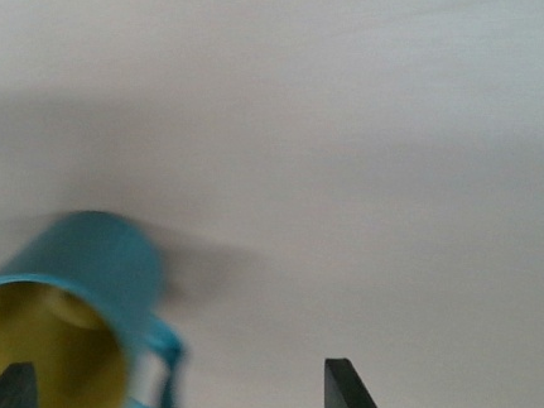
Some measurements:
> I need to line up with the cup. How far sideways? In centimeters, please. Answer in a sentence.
For the fingers to line up with the cup, the hand should shift 7.4 centimeters to the left.
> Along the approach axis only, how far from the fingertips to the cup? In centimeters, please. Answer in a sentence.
Projected onto the approach axis, the distance from the fingertips to the cup comes to 12.0 centimeters.
